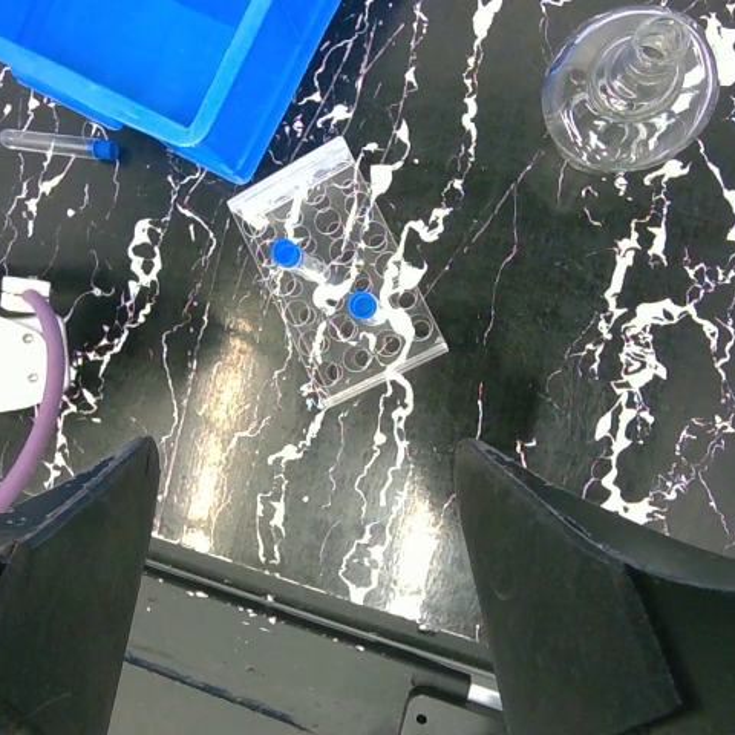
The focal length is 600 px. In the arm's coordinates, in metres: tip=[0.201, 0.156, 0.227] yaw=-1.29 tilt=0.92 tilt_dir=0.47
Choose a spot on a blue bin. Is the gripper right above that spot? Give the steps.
Blue bin: pixel (199, 69)
Going straight down, the gripper lands at: (398, 414)
Offset right in the image ≈ -0.120 m
Offset up in the image ≈ 0.219 m
Image right, in the arm's axes = (cos(yaw), sin(yaw)) = (cos(-1.29), sin(-1.29)) = (0.277, -0.961)
Image up, in the arm's axes = (-sin(yaw), cos(yaw)) = (0.961, 0.277)
Move = offset right * image right + offset up * image up = -0.120 * (0.277, -0.961) + 0.219 * (0.961, 0.277) = (0.177, 0.176) m
Target = tip + move = (0.201, 0.156) + (0.177, 0.176) = (0.378, 0.332) m
Distance to move = sqrt(0.177^2 + 0.176^2) = 0.250 m
Lined up (within 0.02 m)? 0.250 >= 0.02, so no
